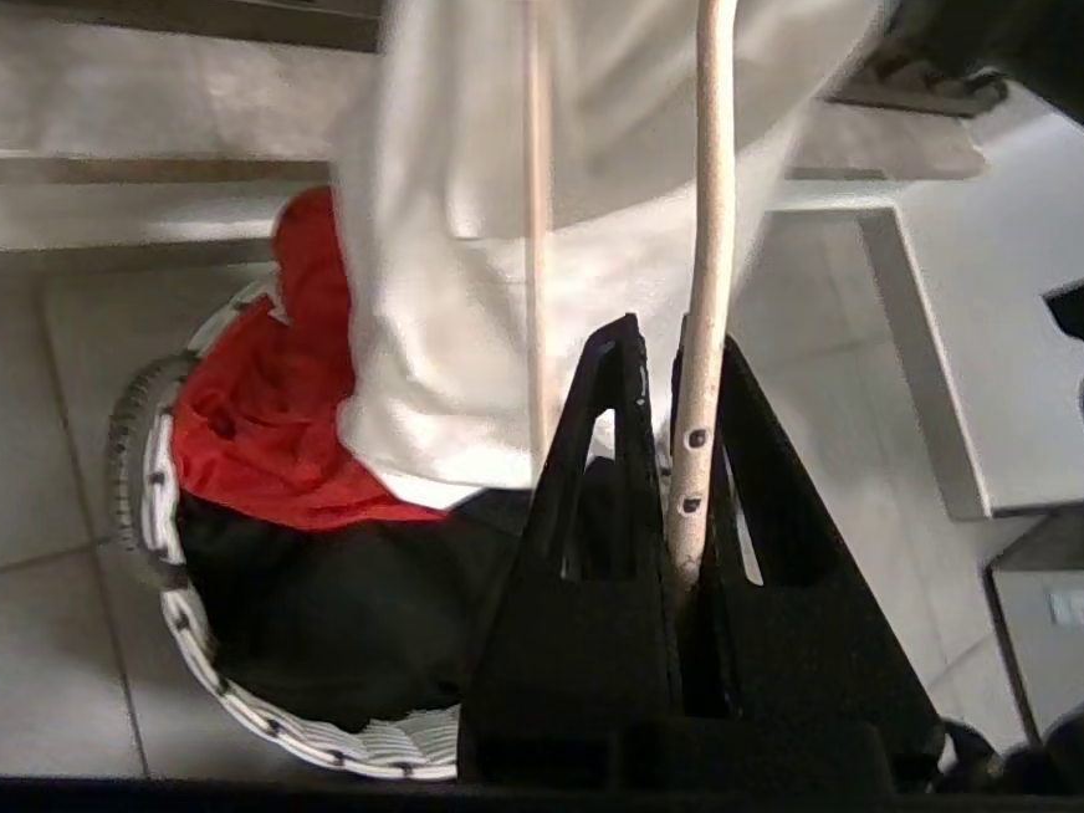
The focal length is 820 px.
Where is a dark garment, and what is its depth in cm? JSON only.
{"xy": [351, 606], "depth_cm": 46.2}
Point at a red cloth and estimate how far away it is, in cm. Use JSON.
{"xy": [262, 456], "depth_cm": 45.9}
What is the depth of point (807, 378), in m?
1.314
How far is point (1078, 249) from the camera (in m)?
1.255
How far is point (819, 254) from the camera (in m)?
1.394
